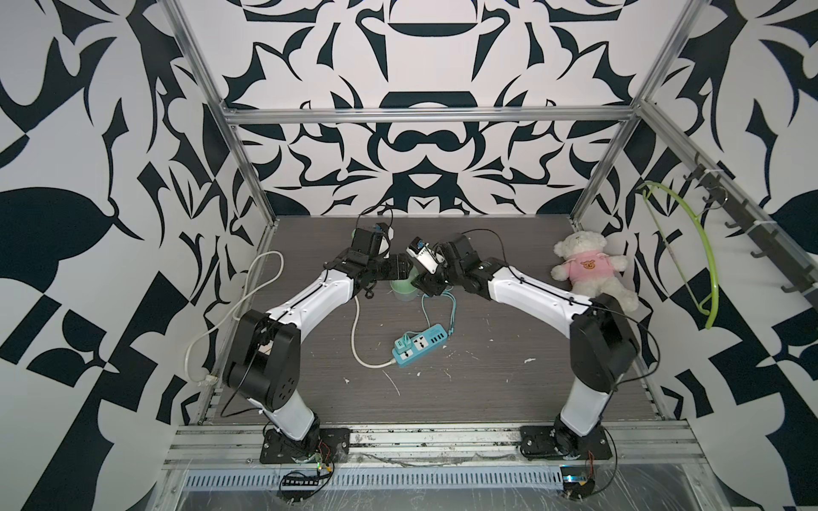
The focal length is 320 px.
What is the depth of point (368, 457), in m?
0.736
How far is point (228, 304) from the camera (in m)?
0.997
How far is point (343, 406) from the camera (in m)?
0.810
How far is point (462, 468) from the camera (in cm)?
72.7
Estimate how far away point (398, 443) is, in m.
0.764
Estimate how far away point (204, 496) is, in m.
0.696
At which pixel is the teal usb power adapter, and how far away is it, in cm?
(401, 345), 82.9 cm
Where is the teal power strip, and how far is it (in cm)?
(431, 339), 88.7 cm
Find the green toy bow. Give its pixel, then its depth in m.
(645, 188), 0.906 m
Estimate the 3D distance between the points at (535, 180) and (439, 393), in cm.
80.2
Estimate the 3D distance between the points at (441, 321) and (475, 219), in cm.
47.4
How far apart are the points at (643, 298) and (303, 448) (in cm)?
96.4
